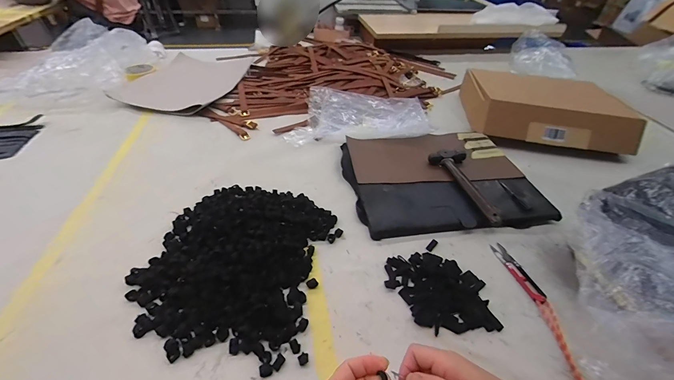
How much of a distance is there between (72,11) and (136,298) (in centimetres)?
158.9

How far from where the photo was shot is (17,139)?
2.167 ft

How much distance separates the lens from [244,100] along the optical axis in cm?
83.1

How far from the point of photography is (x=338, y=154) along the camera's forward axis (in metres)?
0.674

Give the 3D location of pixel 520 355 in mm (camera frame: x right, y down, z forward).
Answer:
(228, 205, 371)

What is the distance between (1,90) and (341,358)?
1.086m

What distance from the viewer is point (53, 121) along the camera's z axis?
70.1 centimetres

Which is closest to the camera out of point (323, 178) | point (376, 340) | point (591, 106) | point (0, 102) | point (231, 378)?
point (231, 378)

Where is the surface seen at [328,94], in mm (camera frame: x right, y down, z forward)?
(-22, -257, 807)

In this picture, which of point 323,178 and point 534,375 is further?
point 323,178

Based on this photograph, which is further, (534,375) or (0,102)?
(0,102)

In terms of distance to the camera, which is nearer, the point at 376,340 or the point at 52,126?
the point at 376,340

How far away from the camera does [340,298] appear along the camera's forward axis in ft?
1.357

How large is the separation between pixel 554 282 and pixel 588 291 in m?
0.049

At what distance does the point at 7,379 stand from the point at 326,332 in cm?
35.5

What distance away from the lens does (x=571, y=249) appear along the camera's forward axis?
0.512 metres

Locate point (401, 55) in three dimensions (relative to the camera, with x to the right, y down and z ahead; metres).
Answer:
(0.248, -0.516, 1.152)

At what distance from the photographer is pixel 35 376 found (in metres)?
0.333

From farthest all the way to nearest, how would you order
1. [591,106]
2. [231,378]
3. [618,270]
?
[591,106], [618,270], [231,378]

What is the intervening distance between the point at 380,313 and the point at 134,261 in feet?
1.184

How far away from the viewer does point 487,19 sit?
160.1cm

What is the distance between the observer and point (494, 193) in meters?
0.572

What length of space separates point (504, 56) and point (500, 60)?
3.0cm
